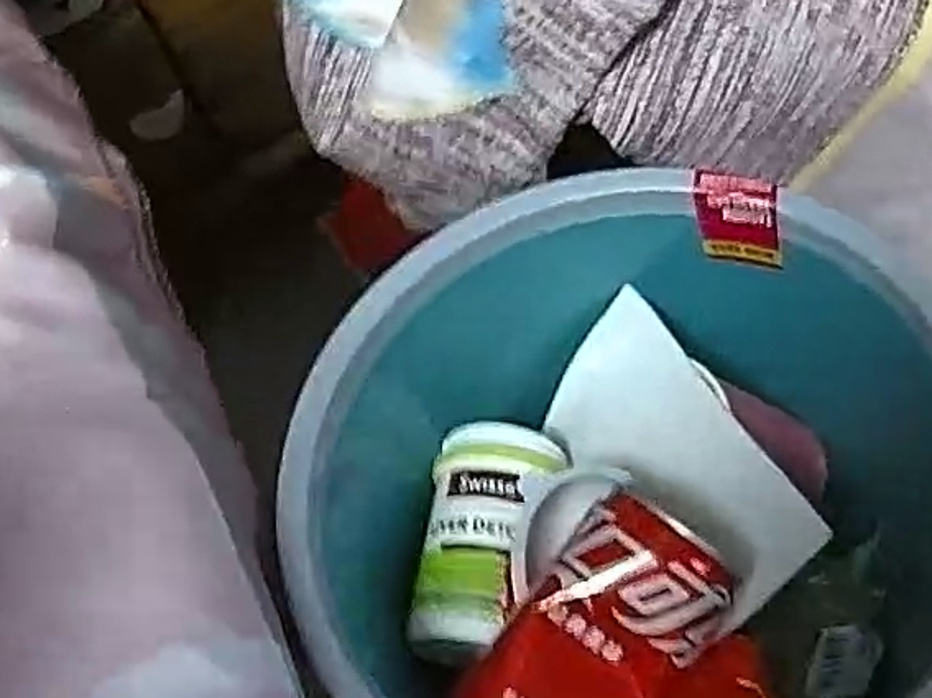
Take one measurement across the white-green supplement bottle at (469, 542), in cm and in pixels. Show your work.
Real span ≈ 9.5 cm
Endpoints: (427, 658), (514, 425)
Span in the image = √((514 - 427)² + (658 - 425)²) = 249 px
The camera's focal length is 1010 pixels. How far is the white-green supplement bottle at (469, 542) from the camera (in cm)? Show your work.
Depth = focal length · real span / span in the image = 1010 · 9.5 / 249 = 38.5 cm
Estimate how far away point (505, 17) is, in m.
0.323
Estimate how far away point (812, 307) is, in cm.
34.7
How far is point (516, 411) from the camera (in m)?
0.427
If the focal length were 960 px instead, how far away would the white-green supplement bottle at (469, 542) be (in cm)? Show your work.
Depth = focal length · real span / span in the image = 960 · 9.5 / 249 = 36.6 cm
